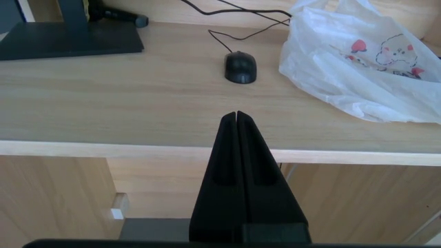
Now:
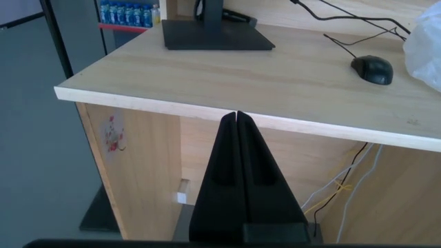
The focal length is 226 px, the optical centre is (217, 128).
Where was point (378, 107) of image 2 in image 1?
[214, 113]
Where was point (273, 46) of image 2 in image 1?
[142, 47]
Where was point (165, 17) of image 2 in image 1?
[32, 20]
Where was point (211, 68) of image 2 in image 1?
[42, 81]
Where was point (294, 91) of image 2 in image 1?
[125, 102]
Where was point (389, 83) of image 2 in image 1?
[252, 81]
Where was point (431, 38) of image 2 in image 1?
[292, 31]
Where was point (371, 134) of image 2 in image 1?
[178, 150]
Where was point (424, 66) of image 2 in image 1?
[286, 61]
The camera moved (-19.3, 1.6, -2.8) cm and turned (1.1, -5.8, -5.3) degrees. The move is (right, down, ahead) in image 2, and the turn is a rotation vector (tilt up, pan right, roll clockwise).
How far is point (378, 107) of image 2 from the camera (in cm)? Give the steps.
Same point in image 1: (214, 113)
Lens distortion: small
With the camera's turn undone = (214, 113) rotated by (-1.1, 5.8, 5.3) degrees = (238, 118)
Disparity in x = 238 − 378 = -140 px
Pixels from centre = 238 − 217 = 21 px
Depth = (focal length × move right − pixels from centre × move ahead) ÷ disparity = (226 × (-19.3) − 21 × (-2.8)) ÷ (-140) = (-4361.8 − (-58.8)) ÷ (-140) = -4303 ÷ (-140) = 30.7 cm
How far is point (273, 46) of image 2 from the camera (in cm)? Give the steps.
Same point in image 1: (142, 47)
Lens distortion: small
With the camera's turn undone = (142, 47) rotated by (-1.1, 5.8, 5.3) degrees = (174, 49)
Disparity in x = 174 − 273 = -99 px
Pixels from centre = 174 − 217 = -43 px
Depth = (focal length × move right − pixels from centre × move ahead) ÷ disparity = (226 × (-19.3) − (-43) × (-2.8)) ÷ (-99) = (-4361.8 − 120.4) ÷ (-99) = -4482.2 ÷ (-99) = 45.3 cm
